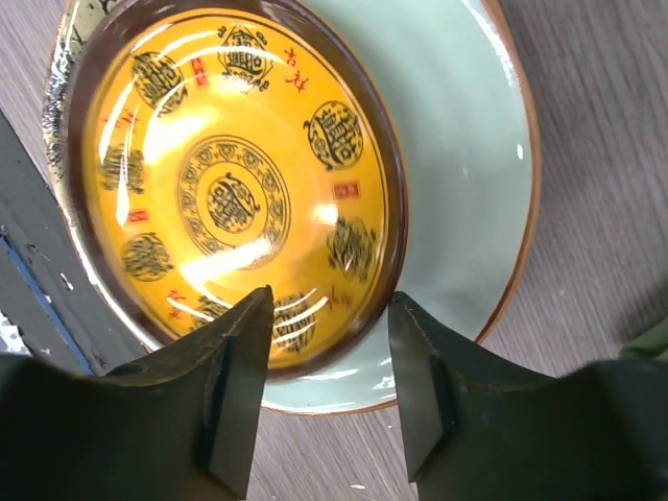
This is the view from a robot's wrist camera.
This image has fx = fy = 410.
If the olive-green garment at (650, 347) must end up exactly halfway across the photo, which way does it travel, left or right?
left

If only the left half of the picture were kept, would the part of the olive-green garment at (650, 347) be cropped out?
yes

